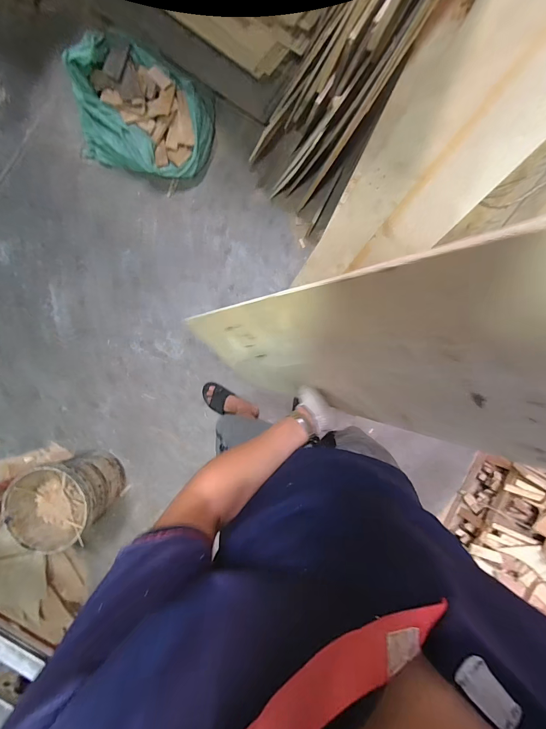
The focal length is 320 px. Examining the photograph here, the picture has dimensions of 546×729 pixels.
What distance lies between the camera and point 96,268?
135.5 centimetres

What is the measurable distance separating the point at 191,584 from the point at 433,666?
0.18 metres

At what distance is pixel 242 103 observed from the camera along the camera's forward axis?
1.28 meters

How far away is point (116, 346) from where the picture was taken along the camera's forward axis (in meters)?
1.37

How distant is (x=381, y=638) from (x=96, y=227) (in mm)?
1583

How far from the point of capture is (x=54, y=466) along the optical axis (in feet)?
3.58

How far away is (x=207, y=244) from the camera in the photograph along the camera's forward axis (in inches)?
54.35

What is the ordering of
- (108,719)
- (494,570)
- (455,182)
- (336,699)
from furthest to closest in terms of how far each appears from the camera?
(494,570), (455,182), (108,719), (336,699)

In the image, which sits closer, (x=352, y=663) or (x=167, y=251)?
(x=352, y=663)

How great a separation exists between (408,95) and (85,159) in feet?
4.03

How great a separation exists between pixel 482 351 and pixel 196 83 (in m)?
1.55

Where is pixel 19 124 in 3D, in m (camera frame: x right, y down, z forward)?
(-0.987, -0.933, 1.255)

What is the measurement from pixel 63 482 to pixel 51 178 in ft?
4.01

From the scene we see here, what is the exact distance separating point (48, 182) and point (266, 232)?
92.1 centimetres

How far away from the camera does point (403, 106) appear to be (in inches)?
32.31

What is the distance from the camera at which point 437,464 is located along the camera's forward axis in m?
1.31

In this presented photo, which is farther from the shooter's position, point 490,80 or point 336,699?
point 490,80

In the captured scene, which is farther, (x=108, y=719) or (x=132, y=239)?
(x=132, y=239)

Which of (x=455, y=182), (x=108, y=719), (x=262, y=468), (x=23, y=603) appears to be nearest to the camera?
(x=108, y=719)

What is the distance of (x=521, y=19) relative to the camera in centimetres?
63.8

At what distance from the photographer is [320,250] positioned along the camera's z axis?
1163 mm

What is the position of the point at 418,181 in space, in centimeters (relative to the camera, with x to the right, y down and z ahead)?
(40.9, -51.4, 90.3)

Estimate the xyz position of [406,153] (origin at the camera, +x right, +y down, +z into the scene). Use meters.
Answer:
(0.365, -0.576, 0.879)
